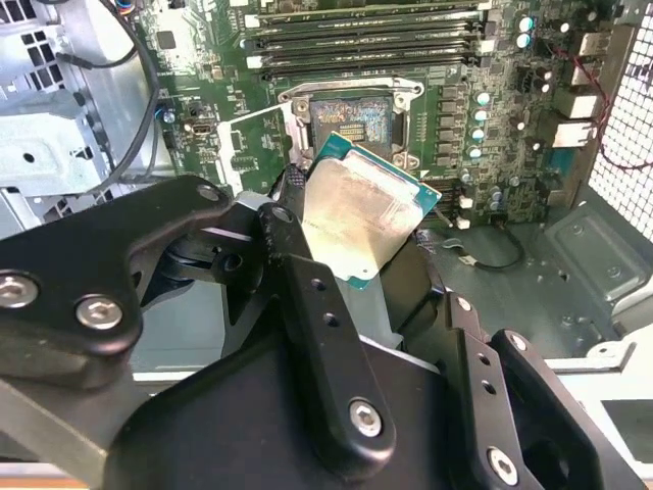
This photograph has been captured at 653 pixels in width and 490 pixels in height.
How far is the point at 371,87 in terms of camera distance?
28.2 centimetres

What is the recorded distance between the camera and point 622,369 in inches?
8.97

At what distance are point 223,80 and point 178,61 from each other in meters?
0.03

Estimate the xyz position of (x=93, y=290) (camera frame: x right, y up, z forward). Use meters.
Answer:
(-0.036, -0.007, 0.063)

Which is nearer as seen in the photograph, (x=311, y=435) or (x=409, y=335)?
(x=311, y=435)

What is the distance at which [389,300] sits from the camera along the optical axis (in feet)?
0.47

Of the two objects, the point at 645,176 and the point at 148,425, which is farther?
the point at 645,176

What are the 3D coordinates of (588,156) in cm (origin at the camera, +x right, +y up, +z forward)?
(18.3, 6.0, 27.9)

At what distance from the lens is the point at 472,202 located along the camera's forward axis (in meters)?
0.33

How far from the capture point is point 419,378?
0.09m

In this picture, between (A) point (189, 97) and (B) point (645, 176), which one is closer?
(B) point (645, 176)

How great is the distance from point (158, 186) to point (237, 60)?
0.697 feet

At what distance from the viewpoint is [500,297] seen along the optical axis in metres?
0.28

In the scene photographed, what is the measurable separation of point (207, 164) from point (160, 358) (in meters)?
0.15

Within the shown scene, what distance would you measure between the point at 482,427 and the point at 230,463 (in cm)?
4.5

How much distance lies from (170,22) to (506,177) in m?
0.27

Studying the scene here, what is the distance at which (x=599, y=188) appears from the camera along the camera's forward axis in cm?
27.1

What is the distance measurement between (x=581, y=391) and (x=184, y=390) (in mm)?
258

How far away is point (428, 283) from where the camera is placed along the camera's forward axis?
0.13 m

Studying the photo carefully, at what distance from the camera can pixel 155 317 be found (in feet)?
0.94

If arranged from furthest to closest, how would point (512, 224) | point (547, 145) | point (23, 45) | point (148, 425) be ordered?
point (512, 224) > point (547, 145) > point (23, 45) > point (148, 425)

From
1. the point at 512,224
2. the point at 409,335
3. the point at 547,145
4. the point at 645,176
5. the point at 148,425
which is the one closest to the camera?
the point at 148,425

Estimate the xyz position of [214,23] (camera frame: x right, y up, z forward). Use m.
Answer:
(-0.072, 0.143, 0.262)
